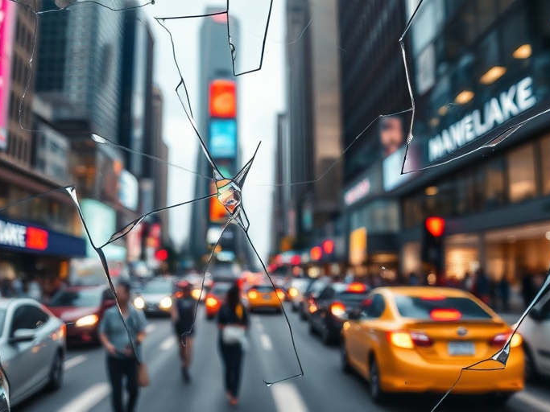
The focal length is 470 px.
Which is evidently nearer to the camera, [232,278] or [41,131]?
[41,131]

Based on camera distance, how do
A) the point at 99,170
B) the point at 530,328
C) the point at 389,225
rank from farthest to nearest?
the point at 389,225 > the point at 530,328 > the point at 99,170

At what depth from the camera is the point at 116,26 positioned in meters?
2.88

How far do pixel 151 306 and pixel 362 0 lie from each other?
441 centimetres

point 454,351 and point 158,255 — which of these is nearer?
point 158,255

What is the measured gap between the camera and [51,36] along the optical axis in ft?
9.51

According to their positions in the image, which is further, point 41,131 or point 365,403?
point 365,403

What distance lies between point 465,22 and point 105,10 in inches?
99.4

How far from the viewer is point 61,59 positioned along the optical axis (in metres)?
2.97

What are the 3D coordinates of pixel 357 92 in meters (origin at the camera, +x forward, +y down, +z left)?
(8.26, -2.00, -1.46)

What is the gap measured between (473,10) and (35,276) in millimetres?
6441

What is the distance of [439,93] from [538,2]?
0.94 metres

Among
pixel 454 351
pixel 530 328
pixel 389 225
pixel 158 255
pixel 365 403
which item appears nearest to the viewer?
pixel 158 255

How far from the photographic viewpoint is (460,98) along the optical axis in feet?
9.12

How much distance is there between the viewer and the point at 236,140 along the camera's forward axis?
9.33 ft

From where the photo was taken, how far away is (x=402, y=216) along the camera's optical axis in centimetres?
1428

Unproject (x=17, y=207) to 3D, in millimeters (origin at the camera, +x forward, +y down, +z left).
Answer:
(3056, 8, 1719)

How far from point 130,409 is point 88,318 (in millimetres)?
4513

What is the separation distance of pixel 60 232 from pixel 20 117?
0.98 metres

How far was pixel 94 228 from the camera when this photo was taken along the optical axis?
248cm

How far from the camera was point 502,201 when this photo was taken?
8.72 m

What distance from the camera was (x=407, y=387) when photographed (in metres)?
4.26

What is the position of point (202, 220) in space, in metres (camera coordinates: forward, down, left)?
(2.97, 0.09, 0.47)
